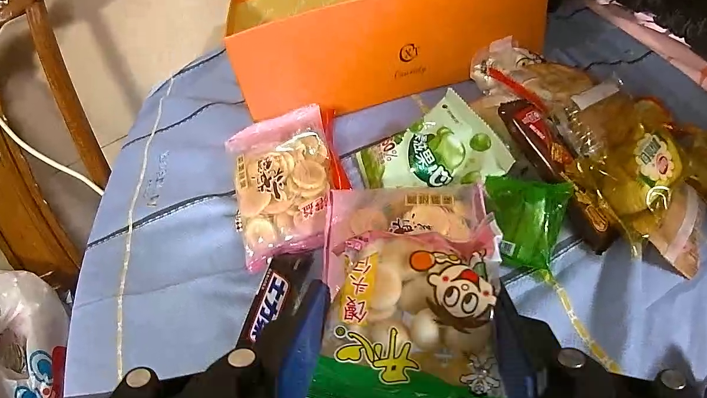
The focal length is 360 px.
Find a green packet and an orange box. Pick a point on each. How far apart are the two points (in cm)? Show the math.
Green packet: pixel (529, 208), depth ≈ 21.6 cm
Orange box: pixel (350, 35), depth ≈ 29.1 cm
Difference in the image plane ≈ 19.4 cm
Depth difference = 29.1 - 21.6 = 7.5 cm
Total distance = √(difference in the image plane² + depth difference²) = √(19.4² + 7.5²) = 20.8 cm
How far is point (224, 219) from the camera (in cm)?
27.4
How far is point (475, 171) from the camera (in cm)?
24.6
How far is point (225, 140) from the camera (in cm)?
34.4
